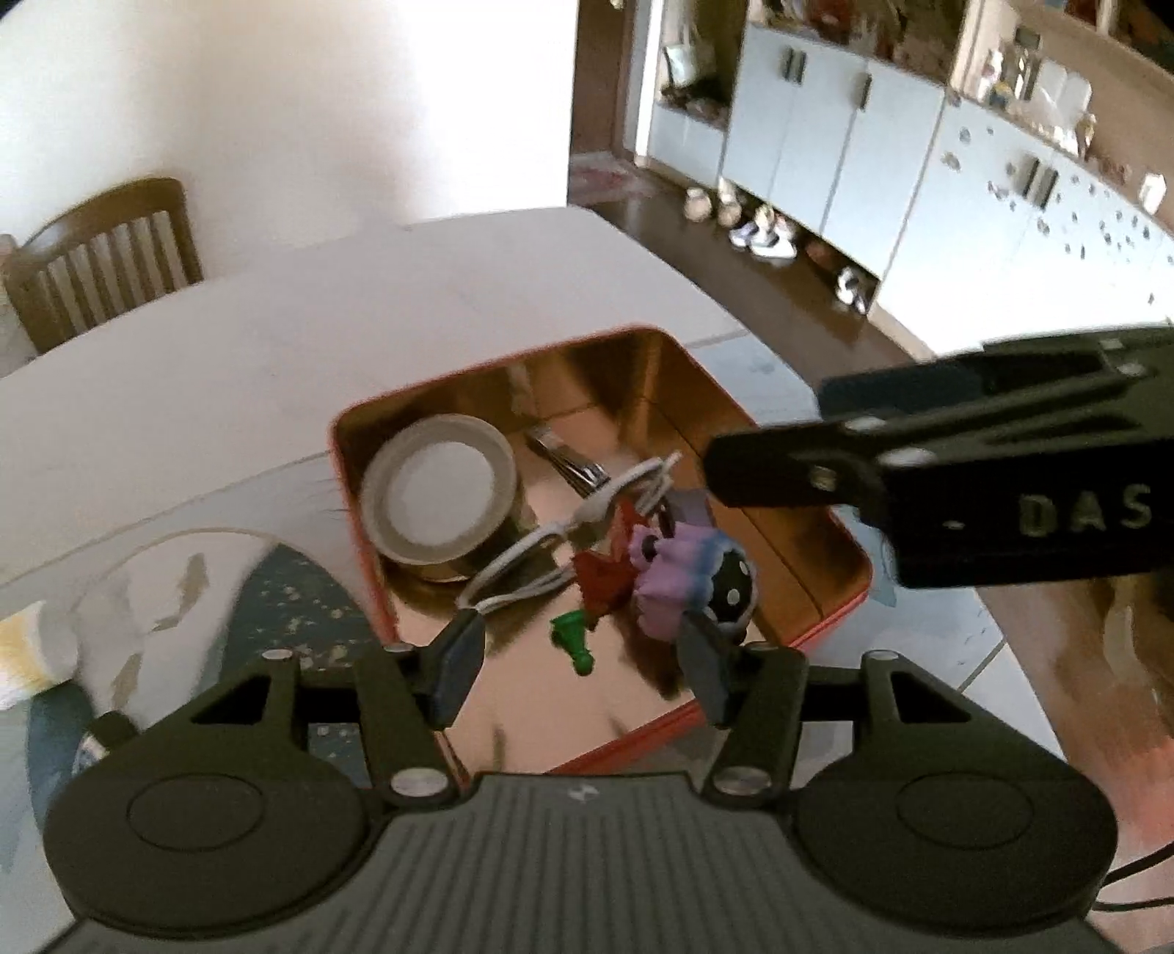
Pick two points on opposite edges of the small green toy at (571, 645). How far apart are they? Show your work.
Real size ≈ 2.7 cm
Edges: (566, 613), (576, 673)
Size in the image = √((576 − 566)² + (673 − 613)²) = 61 px
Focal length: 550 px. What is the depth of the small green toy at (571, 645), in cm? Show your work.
Distance from the camera = focal length × real size / size in the image = 550 × 2.7 / 61 = 24.3 cm
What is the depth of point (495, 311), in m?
0.397
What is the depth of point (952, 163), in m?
1.218
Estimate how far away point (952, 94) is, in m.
1.079
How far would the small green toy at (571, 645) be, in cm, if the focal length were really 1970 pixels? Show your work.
Distance from the camera = focal length × real size / size in the image = 1970 × 2.7 / 61 = 87.2 cm
